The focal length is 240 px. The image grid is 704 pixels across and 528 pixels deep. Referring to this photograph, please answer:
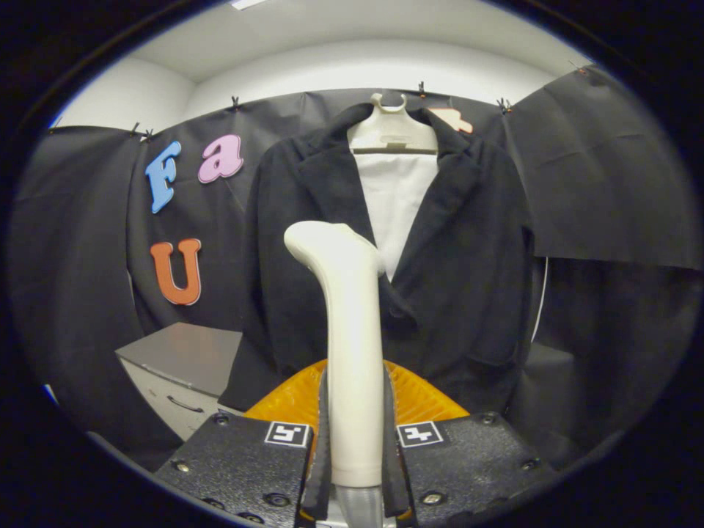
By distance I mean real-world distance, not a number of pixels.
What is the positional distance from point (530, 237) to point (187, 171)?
1090 millimetres

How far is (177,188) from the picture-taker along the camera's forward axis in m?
0.71

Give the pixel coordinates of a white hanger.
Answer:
(393, 132)

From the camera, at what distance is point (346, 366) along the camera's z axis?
0.10m

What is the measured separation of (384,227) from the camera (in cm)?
26.5

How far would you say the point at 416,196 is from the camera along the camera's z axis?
265mm

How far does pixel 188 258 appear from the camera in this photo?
74.4 centimetres

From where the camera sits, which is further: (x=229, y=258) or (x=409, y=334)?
(x=229, y=258)

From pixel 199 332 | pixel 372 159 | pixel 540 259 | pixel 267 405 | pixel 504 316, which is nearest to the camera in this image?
pixel 267 405

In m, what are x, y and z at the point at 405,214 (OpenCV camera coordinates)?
(0.062, -0.066, 0.265)

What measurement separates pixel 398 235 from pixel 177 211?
89.9cm

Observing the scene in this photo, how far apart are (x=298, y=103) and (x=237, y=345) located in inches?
37.80

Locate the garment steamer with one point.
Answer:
[349,330]

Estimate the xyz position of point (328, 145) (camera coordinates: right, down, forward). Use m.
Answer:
(-0.031, -0.174, 0.266)

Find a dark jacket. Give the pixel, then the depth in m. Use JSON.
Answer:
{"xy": [463, 279], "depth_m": 0.247}

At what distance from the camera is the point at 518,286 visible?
0.800 ft

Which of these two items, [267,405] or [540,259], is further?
[540,259]

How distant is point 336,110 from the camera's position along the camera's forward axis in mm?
689

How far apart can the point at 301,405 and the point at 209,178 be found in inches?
36.16

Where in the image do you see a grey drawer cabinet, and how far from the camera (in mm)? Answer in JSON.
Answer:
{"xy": [184, 370], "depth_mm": 348}

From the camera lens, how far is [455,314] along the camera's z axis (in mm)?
243
